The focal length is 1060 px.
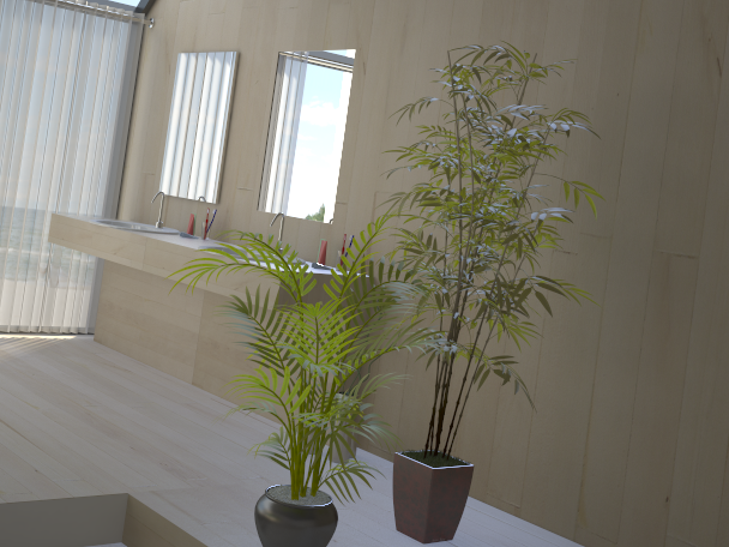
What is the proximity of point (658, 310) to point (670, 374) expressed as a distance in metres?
0.22

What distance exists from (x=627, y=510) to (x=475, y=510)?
628 mm

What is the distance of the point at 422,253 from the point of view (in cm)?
363

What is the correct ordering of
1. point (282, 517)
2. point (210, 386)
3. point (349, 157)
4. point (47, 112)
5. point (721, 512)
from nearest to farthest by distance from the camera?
point (282, 517)
point (721, 512)
point (349, 157)
point (210, 386)
point (47, 112)

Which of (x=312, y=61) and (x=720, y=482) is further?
(x=312, y=61)

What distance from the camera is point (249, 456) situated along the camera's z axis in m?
4.55

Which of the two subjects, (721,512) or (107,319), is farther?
(107,319)

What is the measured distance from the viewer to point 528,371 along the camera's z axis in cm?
423

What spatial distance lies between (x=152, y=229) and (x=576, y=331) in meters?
2.95

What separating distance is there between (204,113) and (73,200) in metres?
1.11

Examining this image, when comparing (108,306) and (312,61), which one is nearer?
(312,61)

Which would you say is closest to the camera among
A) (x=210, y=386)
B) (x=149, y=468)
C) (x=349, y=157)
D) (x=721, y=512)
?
(x=721, y=512)

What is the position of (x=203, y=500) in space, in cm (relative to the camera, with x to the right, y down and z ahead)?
(-57, 80, 386)

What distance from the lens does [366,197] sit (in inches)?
197

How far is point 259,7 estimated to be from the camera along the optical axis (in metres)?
5.79

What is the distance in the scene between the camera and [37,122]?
20.7 ft

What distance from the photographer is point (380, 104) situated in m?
4.97

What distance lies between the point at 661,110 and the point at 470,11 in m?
1.10

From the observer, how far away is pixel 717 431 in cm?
361

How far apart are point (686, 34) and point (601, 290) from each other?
3.21 feet

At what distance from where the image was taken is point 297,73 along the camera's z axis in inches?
216

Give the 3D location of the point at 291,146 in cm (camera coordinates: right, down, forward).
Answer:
(-38, -66, 549)

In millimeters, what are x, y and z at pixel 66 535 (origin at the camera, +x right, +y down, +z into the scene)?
(-1009, 878, 3687)
